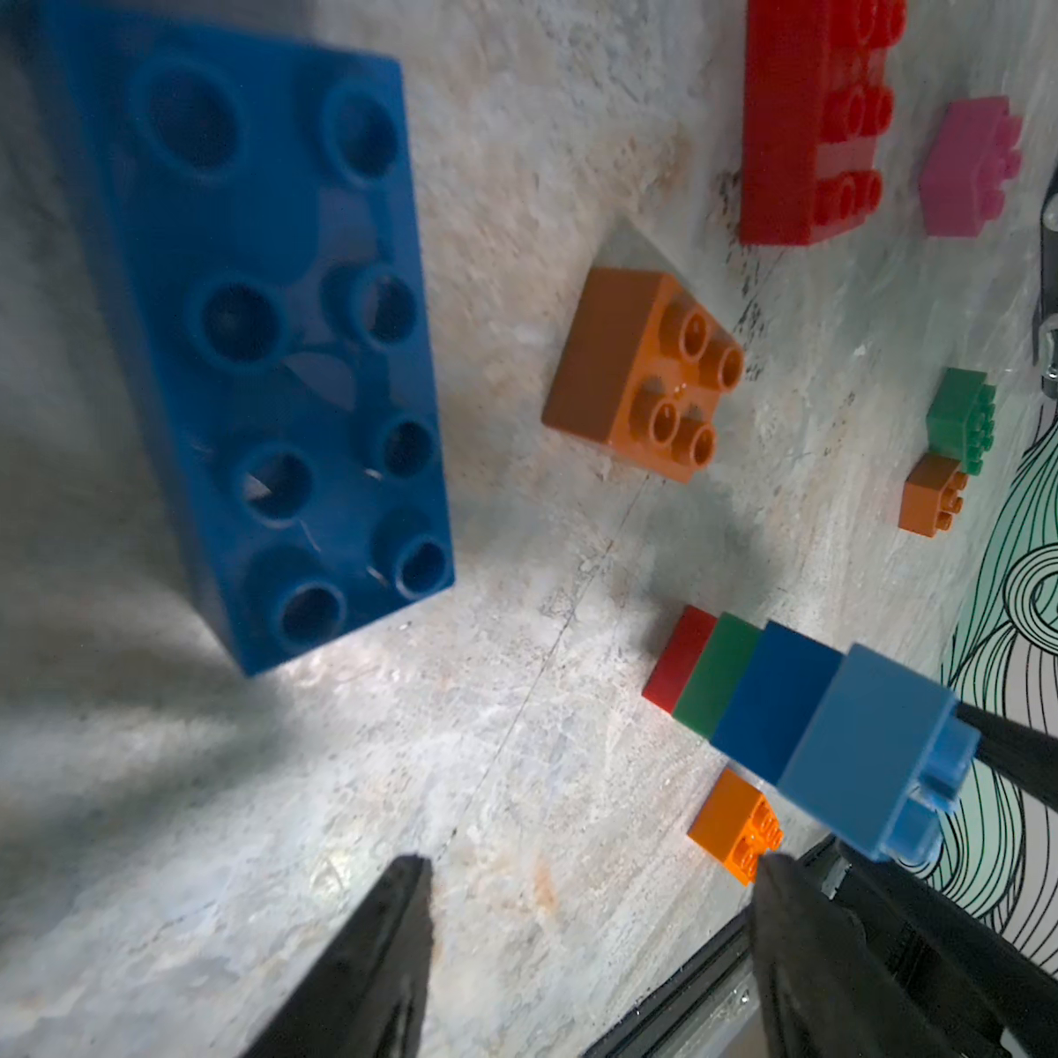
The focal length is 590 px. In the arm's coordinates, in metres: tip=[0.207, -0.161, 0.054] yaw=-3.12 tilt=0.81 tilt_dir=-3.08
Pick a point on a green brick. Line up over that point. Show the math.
Green brick: pixel (722, 663)
Spot straight below the gripper: (424, 722)
Error right in the image ~ 0.079 m
Error up in the image ~ -0.015 m, after correcting for the viewing angle (in raw pixels, the point is above the landing spot)
Image right, in the arm's axes = (cos(yaw), sin(yaw)) = (cos(-3.12), sin(-3.12)) = (-1.000, -0.022)
Image up, in the arm's axes = (-sin(yaw), cos(yaw)) = (0.022, -1.000)
Move = error right * image right + error up * image up = 0.079 * (-1.000, -0.022) + (-0.015) * (0.022, -1.000) = (-0.079, 0.013) m
Goal = tip + move = (0.207, -0.161) + (-0.079, 0.013) = (0.128, -0.148) m
Length of the move = sqrt((-0.079)**2 + 0.013**2) = 0.080 m
Already lined up (within 0.02 m)? 0.080 >= 0.02, so no
